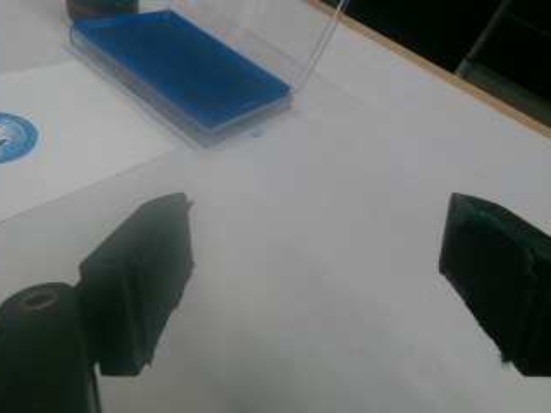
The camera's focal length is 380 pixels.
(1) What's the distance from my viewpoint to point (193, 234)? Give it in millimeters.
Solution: 181 mm
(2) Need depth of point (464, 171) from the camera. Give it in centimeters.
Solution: 28.7 cm
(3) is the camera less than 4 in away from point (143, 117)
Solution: no
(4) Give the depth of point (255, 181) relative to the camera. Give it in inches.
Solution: 8.6 in
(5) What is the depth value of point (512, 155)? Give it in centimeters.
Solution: 32.6 cm
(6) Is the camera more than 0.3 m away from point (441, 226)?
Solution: no
